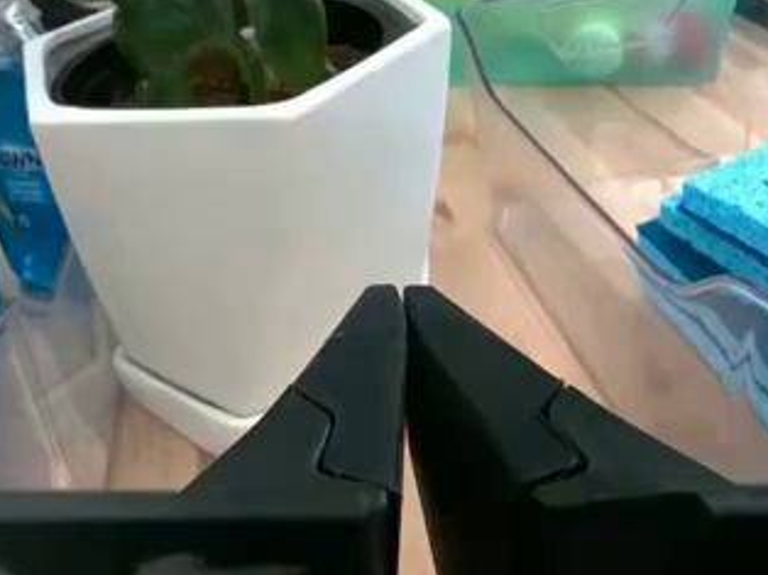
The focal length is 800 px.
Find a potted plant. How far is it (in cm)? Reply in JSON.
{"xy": [287, 126], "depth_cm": 20.4}
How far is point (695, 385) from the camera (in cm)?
28.3
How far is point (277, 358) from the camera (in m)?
0.25
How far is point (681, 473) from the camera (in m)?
0.06
